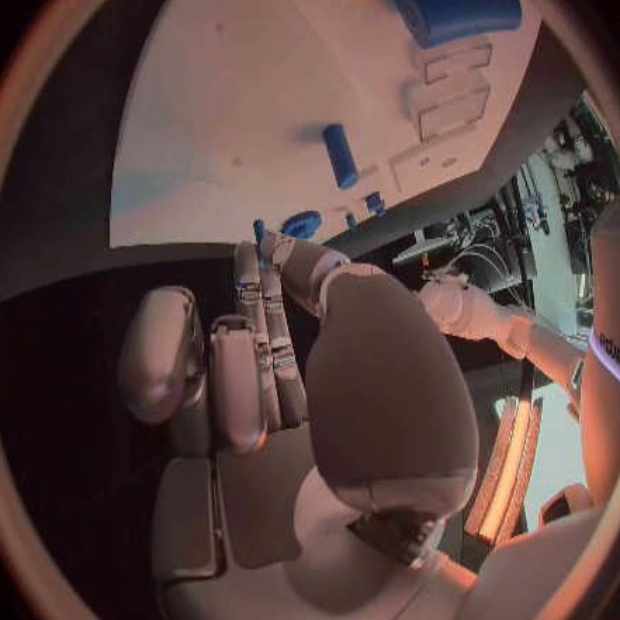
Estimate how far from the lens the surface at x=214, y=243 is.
Roughly 9.7 inches
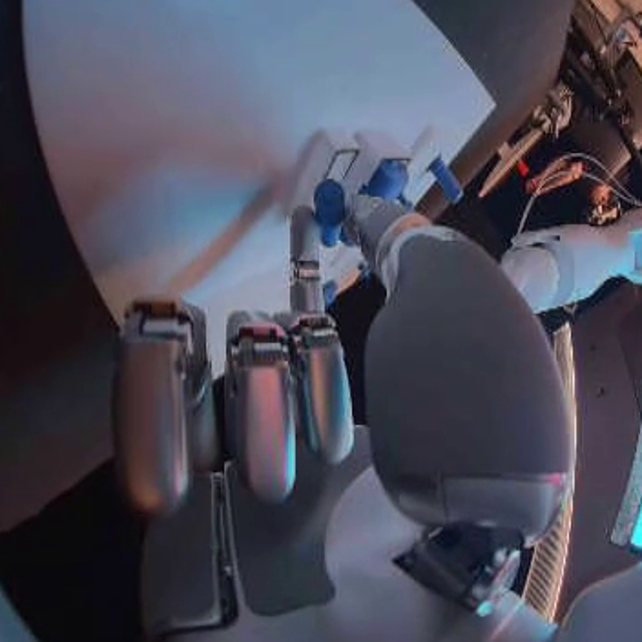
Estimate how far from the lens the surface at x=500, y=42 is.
Roughly 4.2 inches
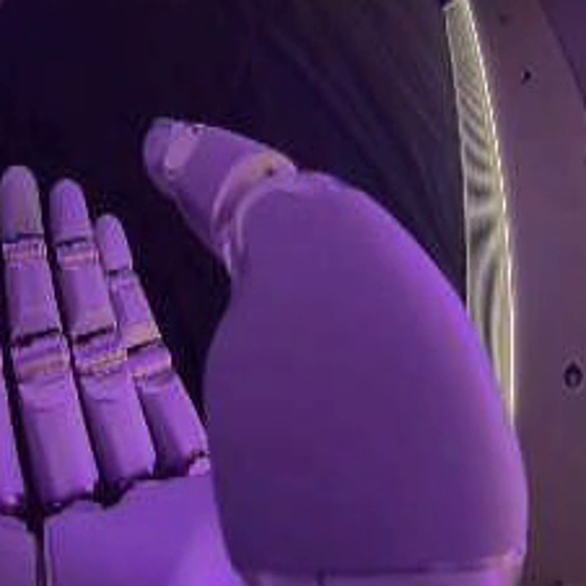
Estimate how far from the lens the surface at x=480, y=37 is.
Roughly 93.1 inches
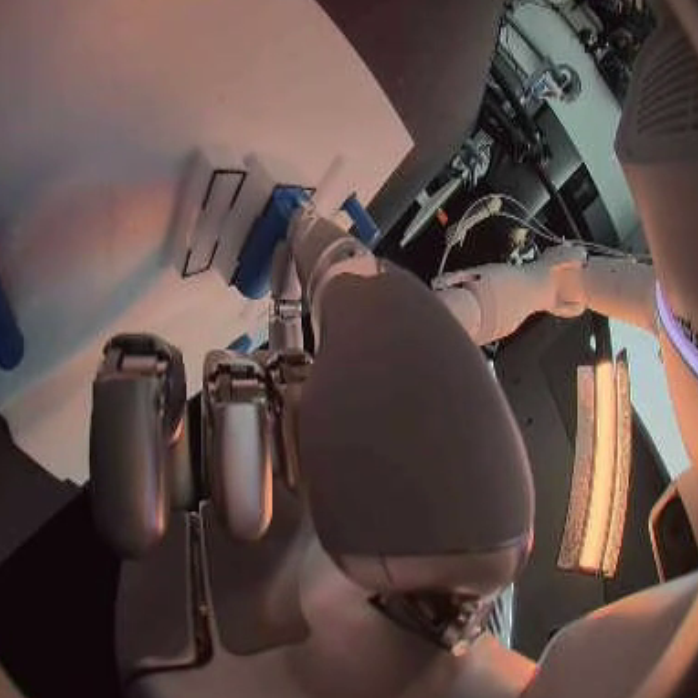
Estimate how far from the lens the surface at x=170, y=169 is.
Roughly 2.7 inches
